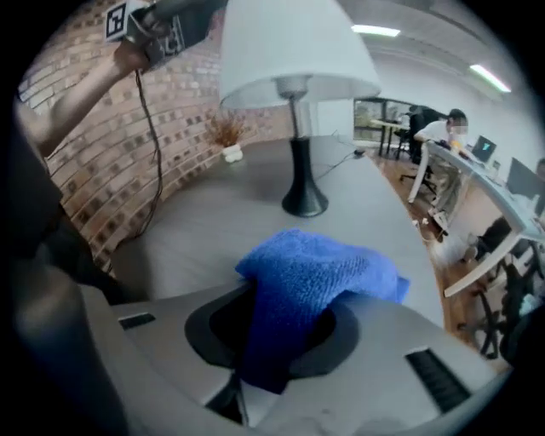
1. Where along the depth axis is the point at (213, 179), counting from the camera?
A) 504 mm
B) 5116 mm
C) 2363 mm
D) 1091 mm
A) 504 mm
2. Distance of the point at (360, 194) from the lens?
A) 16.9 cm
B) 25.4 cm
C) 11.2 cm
B) 25.4 cm
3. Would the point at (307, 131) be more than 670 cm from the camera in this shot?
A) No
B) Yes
A) No
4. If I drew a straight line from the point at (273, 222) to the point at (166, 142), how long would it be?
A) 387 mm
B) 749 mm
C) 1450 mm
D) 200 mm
B) 749 mm
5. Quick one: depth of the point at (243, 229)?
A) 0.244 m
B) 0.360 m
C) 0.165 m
A) 0.244 m
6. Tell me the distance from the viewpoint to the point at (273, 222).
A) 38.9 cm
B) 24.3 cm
B) 24.3 cm
